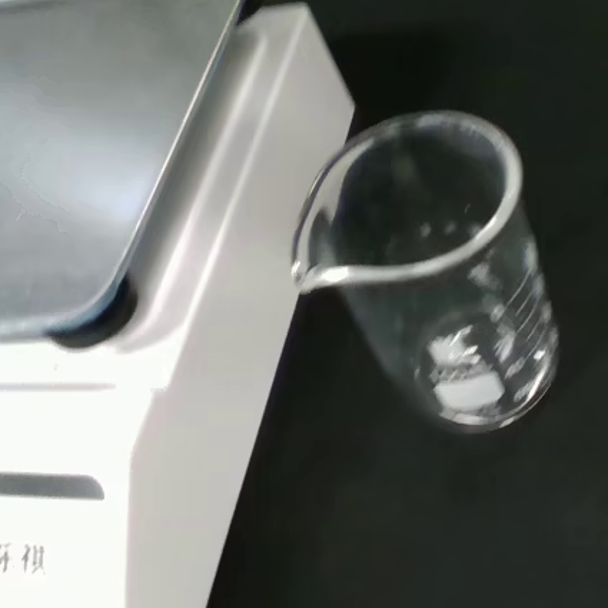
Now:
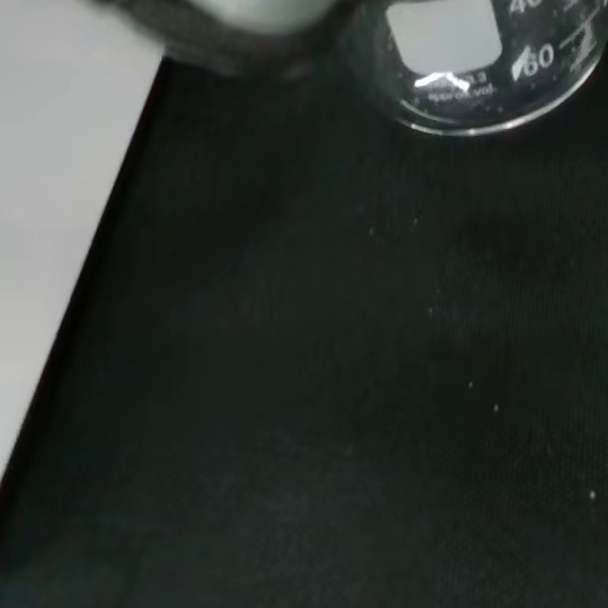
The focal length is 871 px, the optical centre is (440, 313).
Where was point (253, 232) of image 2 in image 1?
[324, 535]
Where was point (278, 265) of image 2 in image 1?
[340, 562]
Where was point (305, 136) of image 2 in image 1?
[359, 462]
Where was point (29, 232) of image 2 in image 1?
[191, 554]
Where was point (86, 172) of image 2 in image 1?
[222, 500]
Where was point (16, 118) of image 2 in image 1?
[187, 486]
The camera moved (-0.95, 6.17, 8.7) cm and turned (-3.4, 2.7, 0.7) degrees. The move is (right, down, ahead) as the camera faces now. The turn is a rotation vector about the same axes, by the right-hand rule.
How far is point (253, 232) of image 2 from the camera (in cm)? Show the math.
Match in image 1: (324, 535)
Lens distortion: small
Corrected for the turn = (324, 535) rotated by (3.4, -2.7, -0.7) degrees = (286, 484)
Disparity in y = 484 − 232 = 252 px
Pixels from centre = 484 − 313 = 171 px
Depth = (focal length × move down − pixels from centre × move ahead) ÷ disparity = (871 × 6.17 − 171 × 8.7) ÷ 252 = (5374.07 − 1487.7) ÷ 252 = 3886.37 ÷ 252 = 15.4 cm
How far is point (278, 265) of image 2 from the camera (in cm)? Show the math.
Match in image 1: (340, 562)
Lens distortion: small
Corrected for the turn = (340, 562) rotated by (3.4, -2.7, -0.7) degrees = (303, 510)
Disparity in y = 510 − 265 = 245 px
Pixels from centre = 510 − 313 = 197 px
Depth = (focal length × move down − pixels from centre × move ahead) ÷ disparity = (871 × 6.17 − 197 × 8.7) ÷ 245 = (5374.07 − 1713.9) ÷ 245 = 3660.17 ÷ 245 = 14.9 cm
